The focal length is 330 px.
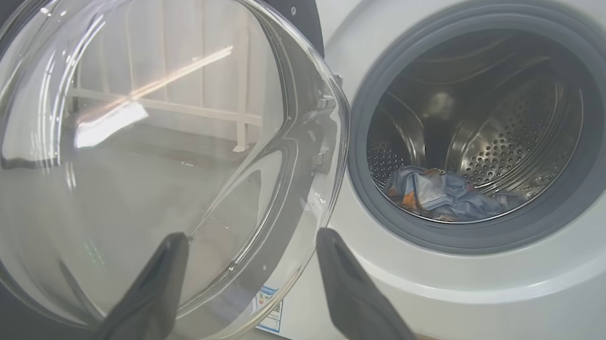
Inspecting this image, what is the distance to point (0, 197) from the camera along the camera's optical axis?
130mm

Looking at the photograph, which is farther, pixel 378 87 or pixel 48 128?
pixel 378 87

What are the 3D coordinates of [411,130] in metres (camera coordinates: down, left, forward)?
(-0.086, -0.239, 0.753)

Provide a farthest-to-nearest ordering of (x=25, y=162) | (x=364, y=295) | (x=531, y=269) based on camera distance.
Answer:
(x=531, y=269)
(x=25, y=162)
(x=364, y=295)

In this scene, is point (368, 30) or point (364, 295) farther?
point (368, 30)

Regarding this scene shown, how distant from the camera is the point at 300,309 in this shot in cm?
60.0

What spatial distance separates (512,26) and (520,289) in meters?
0.363

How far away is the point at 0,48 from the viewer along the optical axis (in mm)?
125

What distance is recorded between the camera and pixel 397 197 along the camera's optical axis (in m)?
0.566

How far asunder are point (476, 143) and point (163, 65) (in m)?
0.720

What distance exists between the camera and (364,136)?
1.529ft

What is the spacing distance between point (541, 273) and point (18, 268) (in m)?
0.598

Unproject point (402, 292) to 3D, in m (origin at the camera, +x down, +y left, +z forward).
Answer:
(0.197, -0.157, 0.529)

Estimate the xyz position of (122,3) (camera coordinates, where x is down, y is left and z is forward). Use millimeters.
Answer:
(-87, 94, 158)

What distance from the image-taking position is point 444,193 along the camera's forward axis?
58.8 cm

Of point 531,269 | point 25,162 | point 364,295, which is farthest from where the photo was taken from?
point 531,269

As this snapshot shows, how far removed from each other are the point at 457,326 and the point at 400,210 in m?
0.204

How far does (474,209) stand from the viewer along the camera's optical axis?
57.8 centimetres

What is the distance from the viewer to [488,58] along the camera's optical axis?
66.0cm

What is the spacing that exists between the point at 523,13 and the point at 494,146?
0.422m

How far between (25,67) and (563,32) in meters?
0.484

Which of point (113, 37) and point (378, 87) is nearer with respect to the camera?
point (113, 37)

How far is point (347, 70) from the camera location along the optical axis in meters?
0.439
